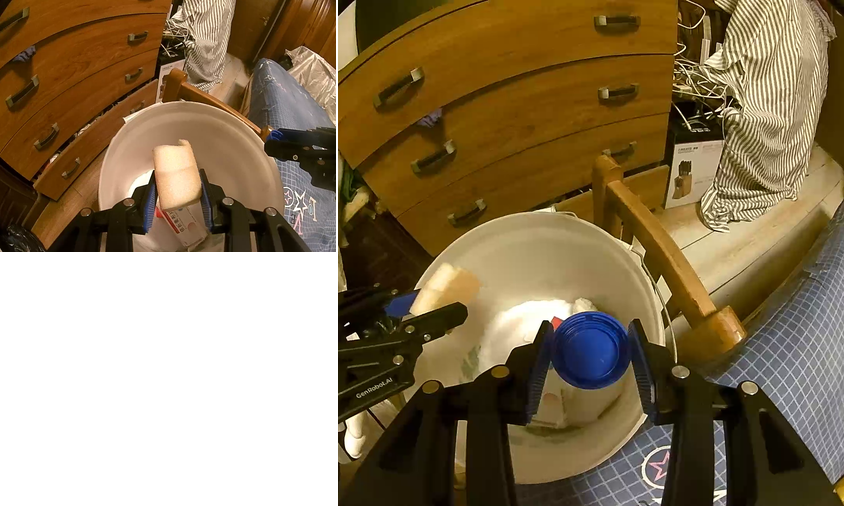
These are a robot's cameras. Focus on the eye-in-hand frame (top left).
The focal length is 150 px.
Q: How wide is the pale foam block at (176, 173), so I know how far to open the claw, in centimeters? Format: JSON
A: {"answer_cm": 3.3}
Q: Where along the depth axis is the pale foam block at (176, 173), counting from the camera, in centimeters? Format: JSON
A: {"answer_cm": 10.9}
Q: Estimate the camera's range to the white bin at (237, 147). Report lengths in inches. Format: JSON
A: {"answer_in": 9.0}
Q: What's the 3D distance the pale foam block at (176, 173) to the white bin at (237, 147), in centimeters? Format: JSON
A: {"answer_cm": 15.6}
